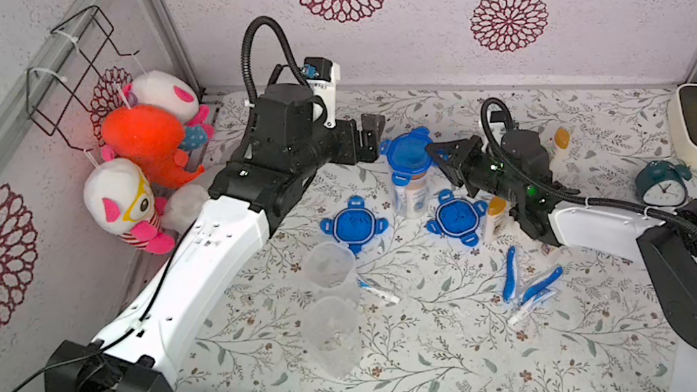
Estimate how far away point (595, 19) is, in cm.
114.8
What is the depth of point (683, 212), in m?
0.556
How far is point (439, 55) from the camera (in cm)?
122.3
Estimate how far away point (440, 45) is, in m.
1.205
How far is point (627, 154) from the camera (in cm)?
112.7
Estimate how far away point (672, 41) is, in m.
1.186
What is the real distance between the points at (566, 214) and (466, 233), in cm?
33.8
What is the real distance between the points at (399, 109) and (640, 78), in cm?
59.9
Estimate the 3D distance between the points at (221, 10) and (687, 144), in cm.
100.8
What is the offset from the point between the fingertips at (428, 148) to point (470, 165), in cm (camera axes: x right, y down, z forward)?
6.6, 2.6, -7.9
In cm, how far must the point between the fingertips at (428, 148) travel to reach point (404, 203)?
13.2
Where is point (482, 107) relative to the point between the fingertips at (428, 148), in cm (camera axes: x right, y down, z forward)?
8.1, -6.4, -11.3
